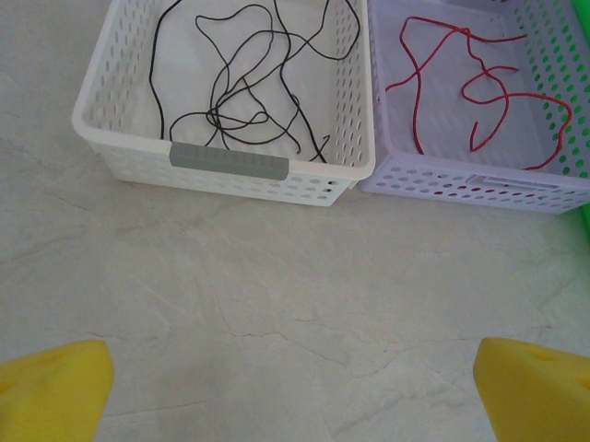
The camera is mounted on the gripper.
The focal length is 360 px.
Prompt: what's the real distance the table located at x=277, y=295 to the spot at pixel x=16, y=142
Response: 25.6 cm

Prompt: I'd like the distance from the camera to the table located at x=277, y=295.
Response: 30.0 cm

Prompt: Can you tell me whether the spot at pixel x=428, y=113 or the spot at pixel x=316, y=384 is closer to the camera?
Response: The spot at pixel x=316, y=384

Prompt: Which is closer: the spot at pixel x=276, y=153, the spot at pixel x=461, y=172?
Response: The spot at pixel x=461, y=172

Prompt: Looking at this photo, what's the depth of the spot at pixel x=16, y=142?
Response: 30.3 cm

